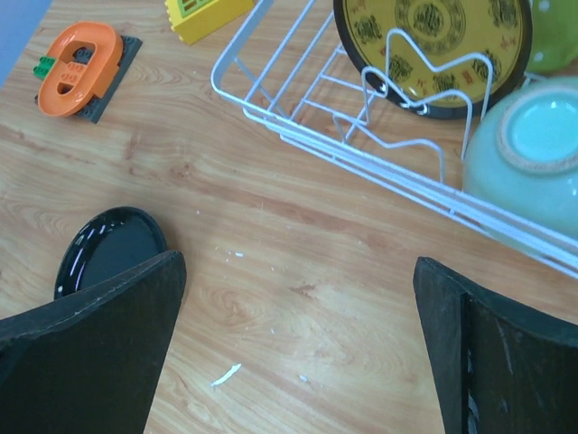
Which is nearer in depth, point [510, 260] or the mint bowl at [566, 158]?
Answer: The mint bowl at [566, 158].
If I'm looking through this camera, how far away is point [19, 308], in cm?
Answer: Approx. 45.4 centimetres.
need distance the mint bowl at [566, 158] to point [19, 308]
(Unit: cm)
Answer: Approx. 53.7 centimetres.
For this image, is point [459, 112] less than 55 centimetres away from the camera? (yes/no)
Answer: Yes.
